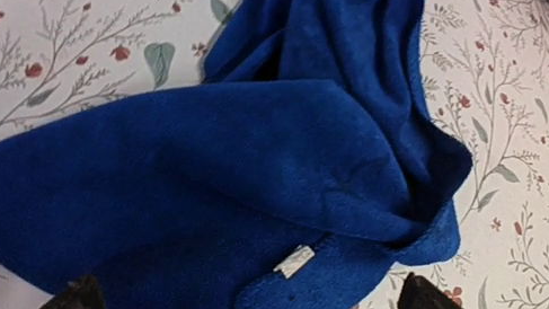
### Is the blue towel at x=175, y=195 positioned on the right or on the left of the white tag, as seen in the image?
Left.

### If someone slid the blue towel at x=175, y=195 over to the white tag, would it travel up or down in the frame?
Down.

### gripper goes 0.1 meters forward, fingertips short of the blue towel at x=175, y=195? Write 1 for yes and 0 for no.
0

